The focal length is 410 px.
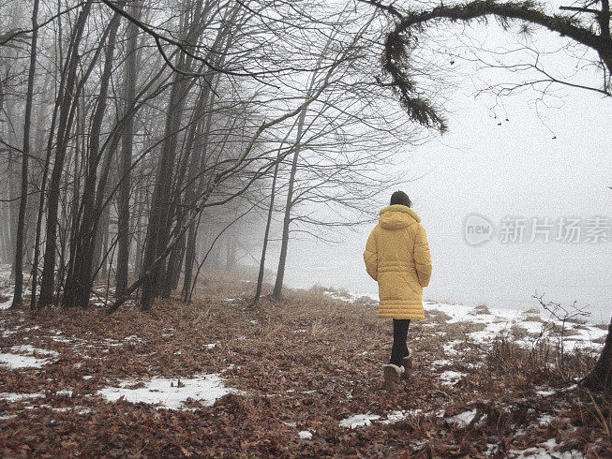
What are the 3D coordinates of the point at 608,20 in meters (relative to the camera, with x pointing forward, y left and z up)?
(3.30, -2.39, 1.65)

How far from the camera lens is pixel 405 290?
4.23 m

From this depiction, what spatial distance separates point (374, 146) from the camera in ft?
36.9

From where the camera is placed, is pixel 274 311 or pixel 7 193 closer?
pixel 274 311

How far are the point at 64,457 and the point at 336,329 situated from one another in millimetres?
6317

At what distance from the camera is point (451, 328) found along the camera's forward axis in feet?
27.5

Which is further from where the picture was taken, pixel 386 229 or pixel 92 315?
pixel 92 315

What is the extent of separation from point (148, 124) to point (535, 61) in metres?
16.5

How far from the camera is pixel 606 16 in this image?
3274mm

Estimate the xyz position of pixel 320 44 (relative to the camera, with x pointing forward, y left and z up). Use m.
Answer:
(6.82, -0.25, 3.07)

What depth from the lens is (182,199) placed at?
1166cm

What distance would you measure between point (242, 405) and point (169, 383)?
3.93 feet

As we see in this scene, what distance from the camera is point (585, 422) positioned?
258 centimetres

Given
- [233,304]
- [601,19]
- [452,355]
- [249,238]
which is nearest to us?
[601,19]

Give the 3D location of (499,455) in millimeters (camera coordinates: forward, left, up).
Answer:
(2403, -1116, -1309)

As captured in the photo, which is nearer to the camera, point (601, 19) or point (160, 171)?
point (601, 19)

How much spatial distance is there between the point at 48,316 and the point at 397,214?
6.40 meters

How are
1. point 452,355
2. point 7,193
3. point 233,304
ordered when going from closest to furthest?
point 452,355 → point 233,304 → point 7,193

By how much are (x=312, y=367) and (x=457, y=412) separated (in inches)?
88.1

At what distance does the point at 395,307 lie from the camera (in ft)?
13.8

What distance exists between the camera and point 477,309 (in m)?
11.2

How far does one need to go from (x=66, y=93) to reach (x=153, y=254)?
11.6 ft

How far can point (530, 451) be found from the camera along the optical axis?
7.86 feet
